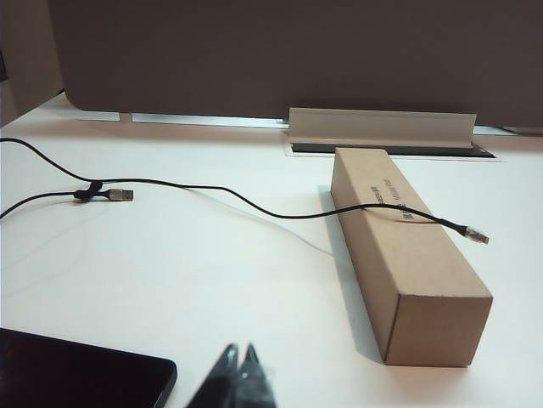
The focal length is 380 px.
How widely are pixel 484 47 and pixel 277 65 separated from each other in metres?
0.392

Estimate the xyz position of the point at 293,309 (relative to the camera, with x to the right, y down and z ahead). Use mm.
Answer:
(12, 91, 335)

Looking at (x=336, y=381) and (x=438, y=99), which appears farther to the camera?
(x=438, y=99)

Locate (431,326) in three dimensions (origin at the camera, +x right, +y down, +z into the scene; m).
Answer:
(0.108, 0.086, 0.274)

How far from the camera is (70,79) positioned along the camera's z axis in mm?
719

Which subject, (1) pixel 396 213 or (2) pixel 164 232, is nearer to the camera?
(1) pixel 396 213

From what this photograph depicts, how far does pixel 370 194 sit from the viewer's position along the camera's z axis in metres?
0.394

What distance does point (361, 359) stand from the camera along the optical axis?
11.59 inches

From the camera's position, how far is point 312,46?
2.322ft

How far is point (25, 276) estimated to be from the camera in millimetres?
355

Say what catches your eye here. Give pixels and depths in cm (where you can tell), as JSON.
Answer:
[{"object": "charging cable", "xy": [254, 206]}, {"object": "cardboard box", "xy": [407, 264], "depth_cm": 29.1}]

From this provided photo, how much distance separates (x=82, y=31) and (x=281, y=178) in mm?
447

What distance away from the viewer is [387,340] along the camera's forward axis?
0.927ft

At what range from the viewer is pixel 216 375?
27.6 centimetres

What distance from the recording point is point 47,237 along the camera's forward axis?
0.410 metres

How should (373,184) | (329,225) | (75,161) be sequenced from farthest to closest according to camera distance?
(75,161), (329,225), (373,184)

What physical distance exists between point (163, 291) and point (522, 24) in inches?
30.55

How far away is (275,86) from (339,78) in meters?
0.125
